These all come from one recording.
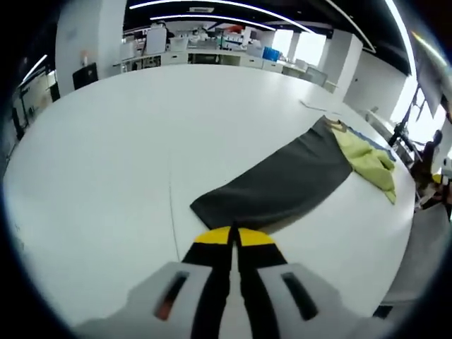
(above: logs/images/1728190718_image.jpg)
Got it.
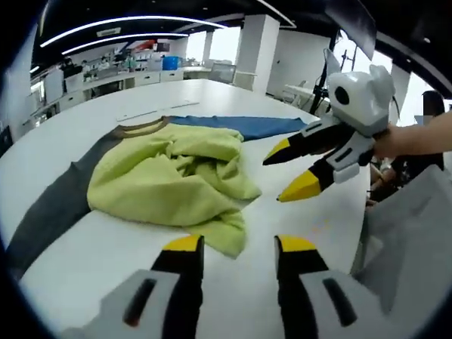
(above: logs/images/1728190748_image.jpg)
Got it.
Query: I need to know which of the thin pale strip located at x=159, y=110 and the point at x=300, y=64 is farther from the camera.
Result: the point at x=300, y=64
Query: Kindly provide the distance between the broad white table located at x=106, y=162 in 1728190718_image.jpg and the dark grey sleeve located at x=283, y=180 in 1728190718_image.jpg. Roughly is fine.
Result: roughly 277mm
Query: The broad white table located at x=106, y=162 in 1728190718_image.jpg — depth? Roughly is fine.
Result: roughly 173mm
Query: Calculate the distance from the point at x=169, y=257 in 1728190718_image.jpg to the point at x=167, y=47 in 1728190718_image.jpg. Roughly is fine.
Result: roughly 2418mm
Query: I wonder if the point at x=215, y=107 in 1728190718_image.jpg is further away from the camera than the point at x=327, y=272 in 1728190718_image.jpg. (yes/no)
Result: yes
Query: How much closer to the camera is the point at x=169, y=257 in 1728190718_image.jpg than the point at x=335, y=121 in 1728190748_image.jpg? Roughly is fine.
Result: 52mm
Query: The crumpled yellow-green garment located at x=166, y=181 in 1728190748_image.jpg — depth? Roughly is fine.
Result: roughly 154mm
